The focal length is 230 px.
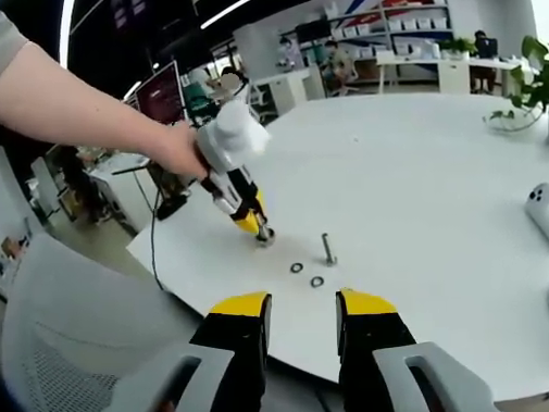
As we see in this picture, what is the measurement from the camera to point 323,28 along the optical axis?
3088 mm

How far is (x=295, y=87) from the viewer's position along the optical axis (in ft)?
11.223

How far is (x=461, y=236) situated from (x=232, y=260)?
390mm

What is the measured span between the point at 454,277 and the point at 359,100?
0.985m

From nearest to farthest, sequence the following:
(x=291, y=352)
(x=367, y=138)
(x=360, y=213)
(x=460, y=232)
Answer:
1. (x=291, y=352)
2. (x=460, y=232)
3. (x=360, y=213)
4. (x=367, y=138)

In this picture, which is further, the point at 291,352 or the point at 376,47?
the point at 376,47

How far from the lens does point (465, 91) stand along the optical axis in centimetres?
177.4

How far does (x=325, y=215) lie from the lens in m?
0.418

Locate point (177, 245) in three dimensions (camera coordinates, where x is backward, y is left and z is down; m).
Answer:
(-0.501, 0.227, 0.093)

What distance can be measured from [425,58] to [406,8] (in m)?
2.536

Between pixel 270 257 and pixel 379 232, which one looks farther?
pixel 270 257

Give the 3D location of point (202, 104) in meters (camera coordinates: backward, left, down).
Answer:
(-2.038, 0.724, -0.979)

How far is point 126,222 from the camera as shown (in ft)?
8.084

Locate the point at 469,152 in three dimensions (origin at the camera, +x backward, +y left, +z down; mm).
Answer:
(-402, -473, -123)

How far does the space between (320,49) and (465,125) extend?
156.36 inches

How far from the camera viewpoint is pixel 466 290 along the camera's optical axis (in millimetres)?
202

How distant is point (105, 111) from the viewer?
200 mm

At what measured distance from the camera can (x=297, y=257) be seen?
1.194ft

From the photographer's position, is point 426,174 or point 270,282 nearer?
point 270,282

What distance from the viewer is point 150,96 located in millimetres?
794

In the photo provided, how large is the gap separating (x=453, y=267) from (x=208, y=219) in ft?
1.687

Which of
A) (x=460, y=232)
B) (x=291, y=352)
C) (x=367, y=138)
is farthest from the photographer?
(x=367, y=138)

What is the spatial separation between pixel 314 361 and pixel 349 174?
1.309 ft
